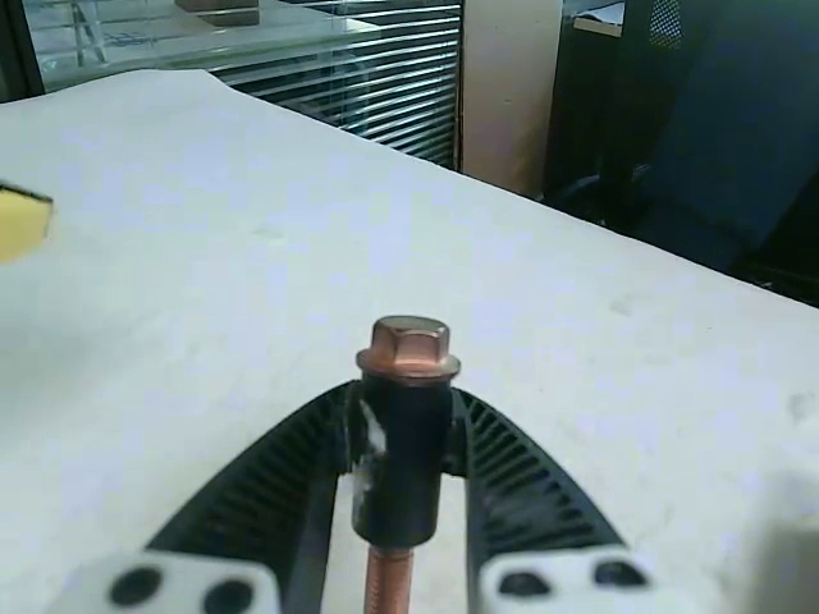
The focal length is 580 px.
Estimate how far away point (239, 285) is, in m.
0.349
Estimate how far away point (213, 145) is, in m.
0.511
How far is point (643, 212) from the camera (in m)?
0.512
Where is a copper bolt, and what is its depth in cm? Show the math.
Position in the image: (388, 568)
Edges: (366, 579), (410, 583)
Span in pixels = √((410 - 366)² + (583 - 579)²) = 44 px
Actual span ≈ 1.0 cm
Distance = focal length · actual span / span in pixels = 580 · 1.0 / 44 = 13.2 cm
